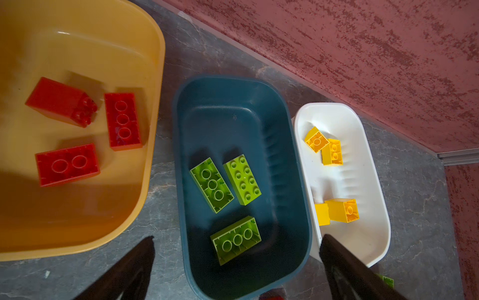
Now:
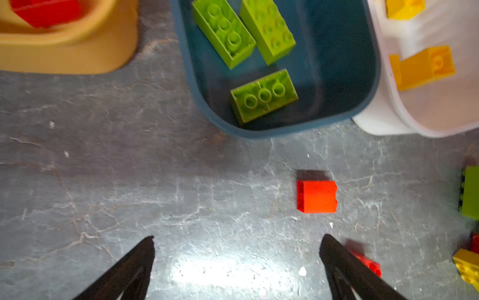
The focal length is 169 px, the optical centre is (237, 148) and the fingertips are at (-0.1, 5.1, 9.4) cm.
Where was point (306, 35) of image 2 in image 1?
[269, 179]
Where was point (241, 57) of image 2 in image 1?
[222, 207]
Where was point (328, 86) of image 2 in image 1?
[281, 227]
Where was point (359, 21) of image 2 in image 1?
[298, 188]
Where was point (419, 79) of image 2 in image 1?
[339, 219]
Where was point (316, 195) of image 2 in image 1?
out of view
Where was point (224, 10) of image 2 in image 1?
[213, 173]
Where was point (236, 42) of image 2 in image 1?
[219, 198]
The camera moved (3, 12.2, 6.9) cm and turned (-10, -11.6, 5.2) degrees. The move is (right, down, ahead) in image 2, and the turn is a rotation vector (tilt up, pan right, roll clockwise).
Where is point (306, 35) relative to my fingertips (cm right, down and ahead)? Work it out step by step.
Same point in image 1: (269, 179)
Lens distortion: small, but non-square pixels can throw off triangulation
Depth by eye: about 20.4 cm
Right of the camera: about 8.4 cm
Down from the camera: about -12.8 cm
Offset = (right, down, depth) - fingertips = (8.4, -12.8, 20.4) - (-0.1, 5.1, 9.4) = (8.5, -17.9, 11.0) cm
Would the fingertips close on that exact spot? no
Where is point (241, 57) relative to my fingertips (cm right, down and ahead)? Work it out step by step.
Same point in image 1: (222, 207)
Lens distortion: small, but non-square pixels can throw off triangulation
Depth by eye: about 17.7 cm
Right of the camera: about 0.4 cm
Down from the camera: about -8.9 cm
Offset = (right, down, depth) - fingertips = (0.4, -8.9, 17.7) - (-0.1, 5.1, 9.4) = (0.5, -14.0, 8.3) cm
Would the fingertips close on that exact spot? no
